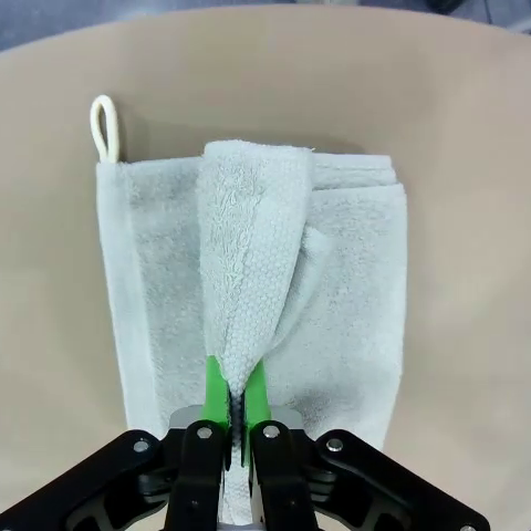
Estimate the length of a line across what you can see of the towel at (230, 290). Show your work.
True span ≈ 16.2 cm
Endpoints: (107, 284), (404, 299)
Apparent span = √((404 − 107)² + (299 − 284)²) = 297 px
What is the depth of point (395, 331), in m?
0.205
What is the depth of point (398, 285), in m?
0.200
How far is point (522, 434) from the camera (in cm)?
29.5
